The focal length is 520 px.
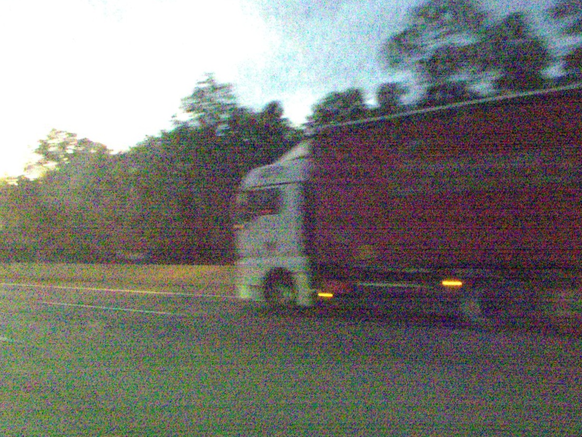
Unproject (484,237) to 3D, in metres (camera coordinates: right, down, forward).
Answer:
(3.44, 0.32, 8.88)

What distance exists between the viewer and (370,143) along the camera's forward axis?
1045cm

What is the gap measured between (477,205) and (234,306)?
700 cm

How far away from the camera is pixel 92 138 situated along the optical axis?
65574 mm

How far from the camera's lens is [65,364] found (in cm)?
704

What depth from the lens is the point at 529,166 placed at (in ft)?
27.6

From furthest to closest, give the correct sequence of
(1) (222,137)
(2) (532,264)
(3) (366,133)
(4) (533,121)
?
(1) (222,137), (3) (366,133), (2) (532,264), (4) (533,121)

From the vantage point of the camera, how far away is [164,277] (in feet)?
81.2

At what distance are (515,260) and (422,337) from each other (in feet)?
6.93

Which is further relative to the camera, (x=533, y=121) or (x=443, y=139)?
(x=443, y=139)

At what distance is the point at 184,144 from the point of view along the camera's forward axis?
54379mm

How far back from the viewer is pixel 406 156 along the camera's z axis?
994cm

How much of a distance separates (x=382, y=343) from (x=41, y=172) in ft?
204

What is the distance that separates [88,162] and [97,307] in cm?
5441

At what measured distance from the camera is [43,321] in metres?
11.4

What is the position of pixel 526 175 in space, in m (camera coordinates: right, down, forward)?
(4.01, -0.71, 8.45)

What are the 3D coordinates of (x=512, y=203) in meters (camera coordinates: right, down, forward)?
(3.83, -0.27, 8.59)

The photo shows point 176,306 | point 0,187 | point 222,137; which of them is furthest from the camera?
point 0,187

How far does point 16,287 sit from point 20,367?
16.2 m

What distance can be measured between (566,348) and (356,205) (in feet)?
16.0

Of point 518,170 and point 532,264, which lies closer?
point 518,170

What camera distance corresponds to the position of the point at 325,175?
445 inches

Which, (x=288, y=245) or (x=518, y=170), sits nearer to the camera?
(x=518, y=170)
